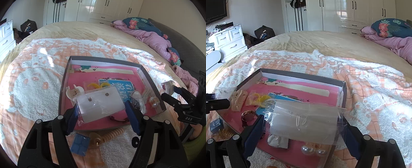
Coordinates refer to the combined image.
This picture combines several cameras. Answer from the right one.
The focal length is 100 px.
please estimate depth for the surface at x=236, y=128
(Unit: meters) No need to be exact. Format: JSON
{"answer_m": 0.18}
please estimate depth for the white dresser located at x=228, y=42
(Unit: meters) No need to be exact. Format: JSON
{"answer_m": 1.06}
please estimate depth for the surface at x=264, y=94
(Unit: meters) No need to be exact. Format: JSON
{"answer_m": 0.28}
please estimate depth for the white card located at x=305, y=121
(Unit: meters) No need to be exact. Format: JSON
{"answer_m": 0.10}
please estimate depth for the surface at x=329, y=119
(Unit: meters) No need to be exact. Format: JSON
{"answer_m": 0.09}
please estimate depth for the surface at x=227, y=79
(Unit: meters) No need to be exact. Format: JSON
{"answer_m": 0.37}
